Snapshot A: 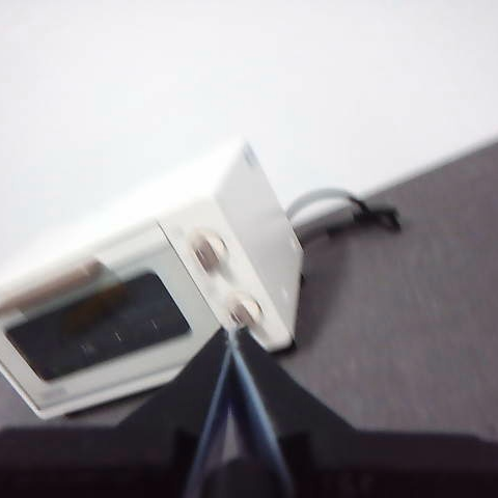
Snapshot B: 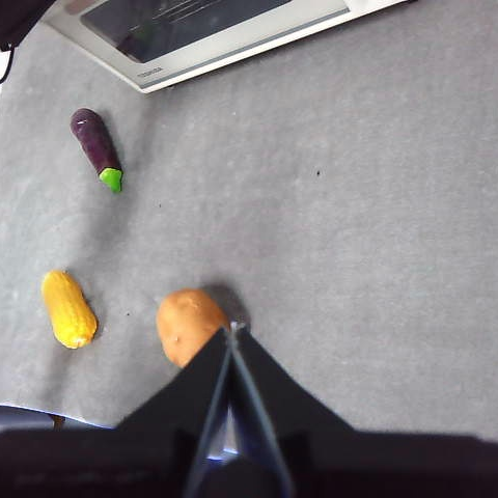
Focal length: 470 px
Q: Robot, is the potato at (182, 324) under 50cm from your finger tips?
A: yep
